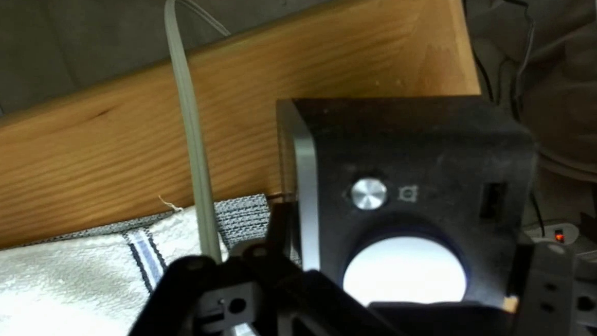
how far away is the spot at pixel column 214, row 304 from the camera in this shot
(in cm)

around 11.1 cm

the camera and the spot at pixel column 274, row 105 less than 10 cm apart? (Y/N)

N

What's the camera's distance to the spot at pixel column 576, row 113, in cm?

around 53.4 cm

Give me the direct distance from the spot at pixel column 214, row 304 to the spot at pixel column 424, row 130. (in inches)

around 3.2 in

